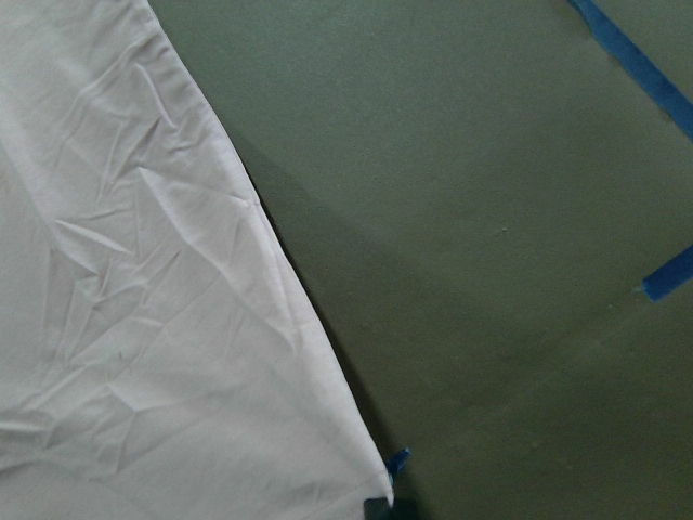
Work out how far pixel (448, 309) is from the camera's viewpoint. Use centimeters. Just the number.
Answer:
22.5
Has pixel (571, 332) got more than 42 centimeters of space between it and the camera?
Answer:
no
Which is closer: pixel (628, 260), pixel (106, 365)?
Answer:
pixel (628, 260)
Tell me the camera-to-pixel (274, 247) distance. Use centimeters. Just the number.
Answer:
24.6
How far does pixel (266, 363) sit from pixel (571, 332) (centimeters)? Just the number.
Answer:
13.8
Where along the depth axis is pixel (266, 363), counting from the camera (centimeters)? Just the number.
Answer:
24.0
